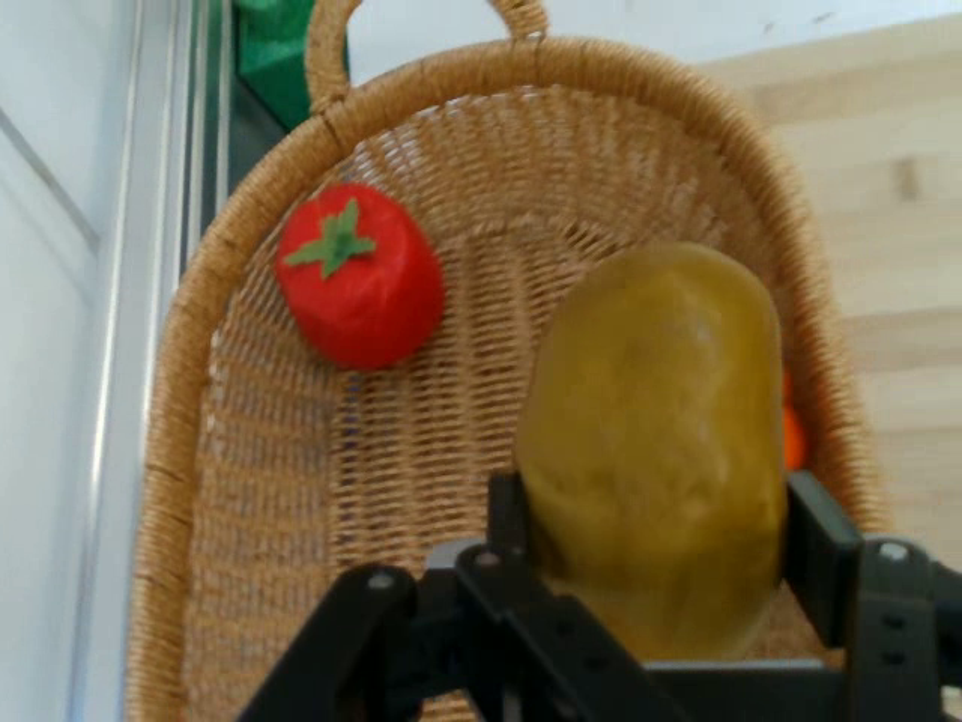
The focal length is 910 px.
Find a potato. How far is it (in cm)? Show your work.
Pixel: (653, 452)
Edge pixels: (516, 457), (783, 445)
Size in pixels = sqrt((783 - 516)**2 + (457 - 445)**2) = 267 px
True size ~ 5.0 cm
Distance from the camera = focal length * true size / size in pixels = 910 * 5.0 / 267 = 17.0 cm
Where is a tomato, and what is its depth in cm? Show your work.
Pixel: (361, 280)
Edge pixels: (308, 201), (410, 354)
Size in pixels = sqrt((410 - 308)**2 + (354 - 201)**2) = 184 px
True size ~ 7.8 cm
Distance from the camera = focal length * true size / size in pixels = 910 * 7.8 / 184 = 38.6 cm
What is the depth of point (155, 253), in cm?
56.5
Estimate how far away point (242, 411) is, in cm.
40.1
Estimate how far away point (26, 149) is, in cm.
54.8
